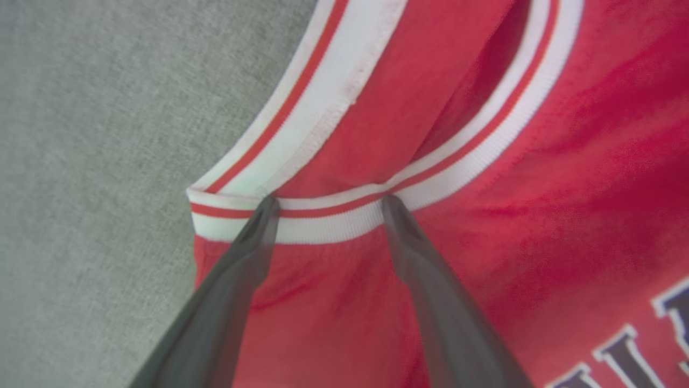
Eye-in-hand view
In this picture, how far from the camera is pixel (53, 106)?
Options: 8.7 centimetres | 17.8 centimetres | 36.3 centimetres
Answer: 8.7 centimetres
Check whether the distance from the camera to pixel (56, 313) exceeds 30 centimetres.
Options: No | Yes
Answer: No
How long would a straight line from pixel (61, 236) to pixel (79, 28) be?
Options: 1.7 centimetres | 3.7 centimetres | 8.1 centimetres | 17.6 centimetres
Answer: 8.1 centimetres
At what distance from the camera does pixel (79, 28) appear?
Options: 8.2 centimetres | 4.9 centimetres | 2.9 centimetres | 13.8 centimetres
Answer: 8.2 centimetres
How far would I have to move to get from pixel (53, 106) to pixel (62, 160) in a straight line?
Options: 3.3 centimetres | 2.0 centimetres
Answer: 2.0 centimetres
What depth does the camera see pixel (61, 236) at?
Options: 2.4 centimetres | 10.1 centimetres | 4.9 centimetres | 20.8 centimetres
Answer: 10.1 centimetres
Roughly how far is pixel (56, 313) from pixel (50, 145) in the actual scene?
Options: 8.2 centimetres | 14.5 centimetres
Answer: 8.2 centimetres
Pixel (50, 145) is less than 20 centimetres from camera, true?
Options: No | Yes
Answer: Yes
